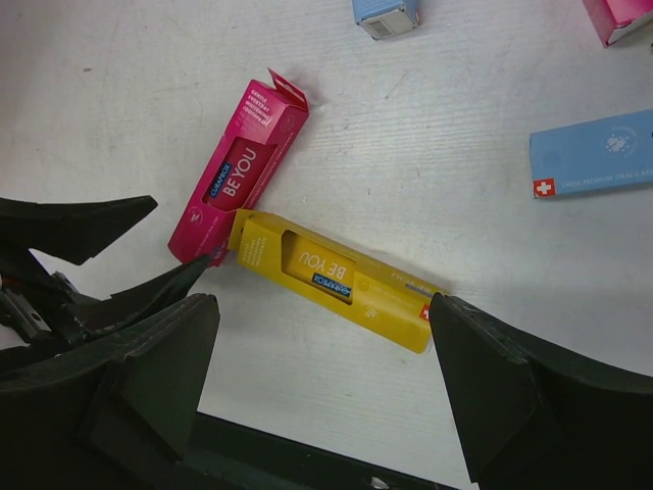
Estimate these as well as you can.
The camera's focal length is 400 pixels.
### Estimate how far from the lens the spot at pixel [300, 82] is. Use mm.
313

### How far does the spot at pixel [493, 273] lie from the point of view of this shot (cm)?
27.1

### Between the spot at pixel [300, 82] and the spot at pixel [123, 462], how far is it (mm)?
287

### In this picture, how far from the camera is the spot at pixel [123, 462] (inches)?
3.3

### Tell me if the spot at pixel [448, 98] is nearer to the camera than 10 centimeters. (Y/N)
N.

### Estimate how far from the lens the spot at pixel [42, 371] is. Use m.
0.076

